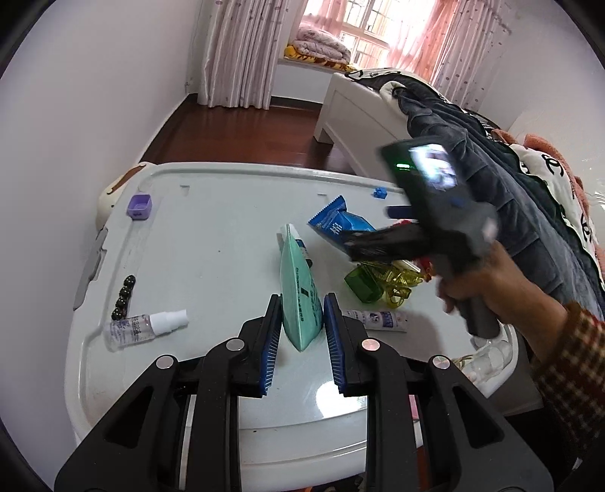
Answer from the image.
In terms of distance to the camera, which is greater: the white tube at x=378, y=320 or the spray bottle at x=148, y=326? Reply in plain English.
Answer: Between the white tube at x=378, y=320 and the spray bottle at x=148, y=326, the more distant from the lens is the white tube.
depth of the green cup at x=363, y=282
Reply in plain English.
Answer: The range from the camera to the green cup at x=363, y=282 is 0.268 m.
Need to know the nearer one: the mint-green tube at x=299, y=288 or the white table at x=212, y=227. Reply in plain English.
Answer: In the depth comparison of the mint-green tube at x=299, y=288 and the white table at x=212, y=227, the closer one is the mint-green tube.
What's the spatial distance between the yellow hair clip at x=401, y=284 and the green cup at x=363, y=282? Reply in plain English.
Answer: In the real scene, the yellow hair clip at x=401, y=284 and the green cup at x=363, y=282 are separated by 0.056 m, point to point.
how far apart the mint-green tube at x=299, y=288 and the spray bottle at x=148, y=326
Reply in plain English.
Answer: Taking depth into account, the mint-green tube at x=299, y=288 and the spray bottle at x=148, y=326 are 0.176 m apart.
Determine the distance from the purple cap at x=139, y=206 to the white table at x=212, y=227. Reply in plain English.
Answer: Going straight from the purple cap at x=139, y=206 to the white table at x=212, y=227 covers 0.112 m.
